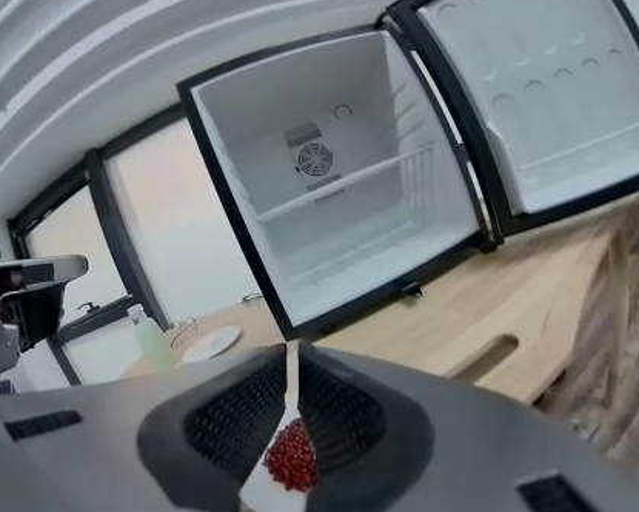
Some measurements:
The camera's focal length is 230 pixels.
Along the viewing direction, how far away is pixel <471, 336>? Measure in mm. 243mm
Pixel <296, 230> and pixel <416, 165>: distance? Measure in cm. 30.6cm
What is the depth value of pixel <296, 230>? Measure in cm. 54.4cm
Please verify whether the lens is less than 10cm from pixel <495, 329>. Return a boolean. false
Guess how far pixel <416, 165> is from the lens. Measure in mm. 465mm
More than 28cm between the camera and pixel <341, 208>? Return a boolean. true
